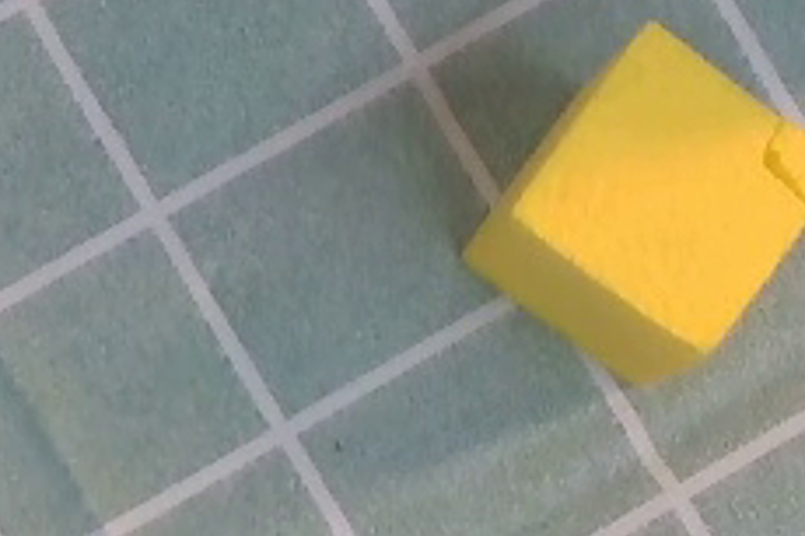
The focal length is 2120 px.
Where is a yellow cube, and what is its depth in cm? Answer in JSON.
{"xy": [666, 194], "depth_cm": 30.5}
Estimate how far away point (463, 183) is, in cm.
34.3
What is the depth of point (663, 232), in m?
0.305
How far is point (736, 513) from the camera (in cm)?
34.0
